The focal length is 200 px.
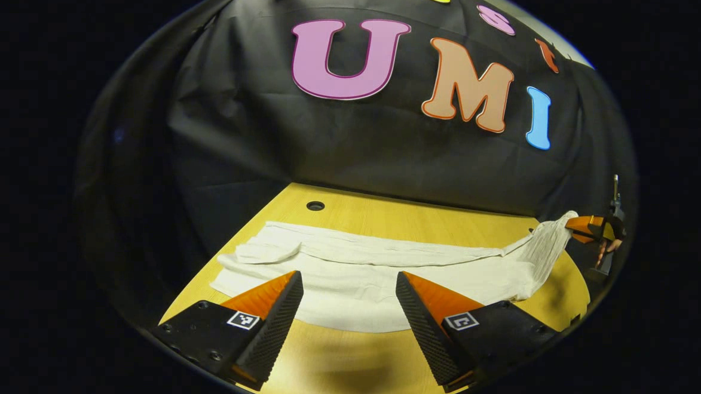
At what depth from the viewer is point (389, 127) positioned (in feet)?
1.578

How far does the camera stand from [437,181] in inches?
22.37

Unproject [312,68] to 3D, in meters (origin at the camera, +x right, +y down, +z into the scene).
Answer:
(-0.102, -0.380, 0.385)

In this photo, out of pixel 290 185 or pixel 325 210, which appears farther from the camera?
pixel 290 185

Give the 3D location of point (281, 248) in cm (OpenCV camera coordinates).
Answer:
(-13.9, 11.8, 35.8)

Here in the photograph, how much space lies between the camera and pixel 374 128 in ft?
1.596

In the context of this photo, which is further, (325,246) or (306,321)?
(325,246)

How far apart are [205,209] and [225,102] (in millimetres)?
438

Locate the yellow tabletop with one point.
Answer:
(342,363)

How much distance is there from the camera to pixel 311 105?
1.498 ft

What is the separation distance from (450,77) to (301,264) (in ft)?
2.050

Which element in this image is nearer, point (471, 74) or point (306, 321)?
point (306, 321)

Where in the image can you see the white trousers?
(354, 273)

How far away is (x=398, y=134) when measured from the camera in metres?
0.491

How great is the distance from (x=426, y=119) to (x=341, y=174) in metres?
0.322

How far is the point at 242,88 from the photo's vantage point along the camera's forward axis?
1.325ft

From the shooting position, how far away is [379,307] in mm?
252

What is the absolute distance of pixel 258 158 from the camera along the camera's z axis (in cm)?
56.9

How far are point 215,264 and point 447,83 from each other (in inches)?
28.59
